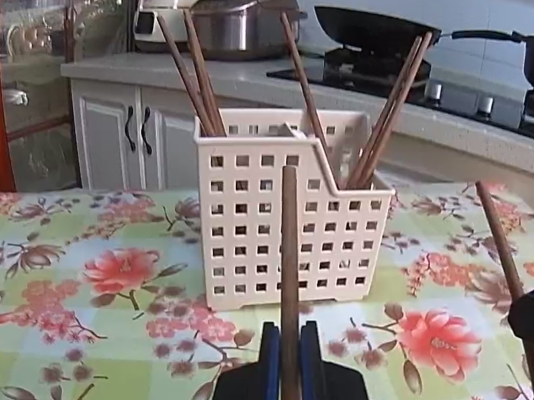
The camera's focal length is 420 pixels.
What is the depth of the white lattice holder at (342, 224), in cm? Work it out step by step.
Real size: about 14.2 cm
Edge pixels: (201, 211), (391, 198)
Size in pixels = sqrt((391 - 201)^2 + (211 - 198)^2) = 190 px
Distance from the camera = focal length * real size / size in pixels = 420 * 14.2 / 190 = 31.4 cm
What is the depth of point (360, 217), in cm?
31.4
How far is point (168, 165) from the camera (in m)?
1.041
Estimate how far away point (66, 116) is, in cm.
136.6
